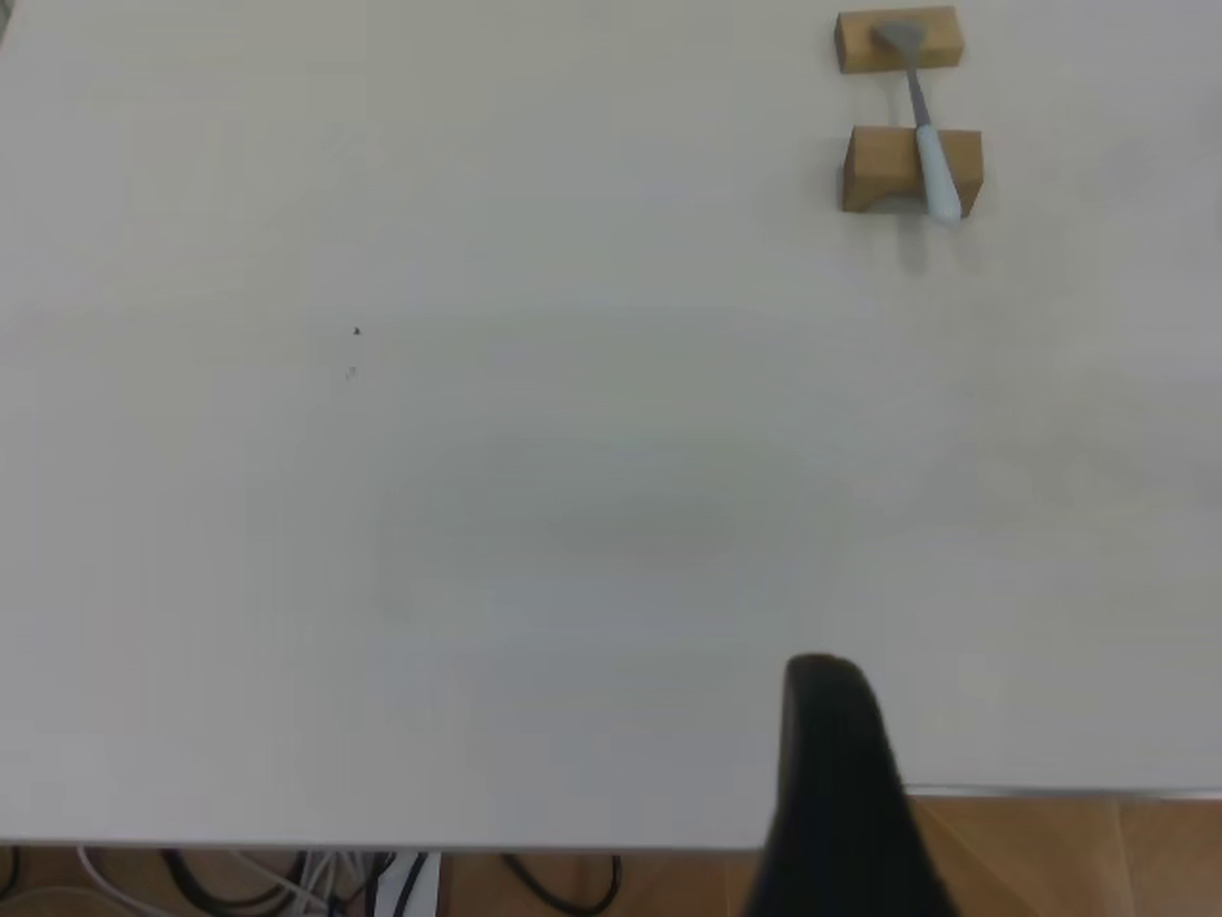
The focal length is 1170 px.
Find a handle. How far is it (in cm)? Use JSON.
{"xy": [940, 186], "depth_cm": 54.2}
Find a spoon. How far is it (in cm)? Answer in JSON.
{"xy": [905, 37], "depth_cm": 60.9}
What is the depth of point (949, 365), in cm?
53.6
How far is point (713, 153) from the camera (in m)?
0.598
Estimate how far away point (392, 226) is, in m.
0.585
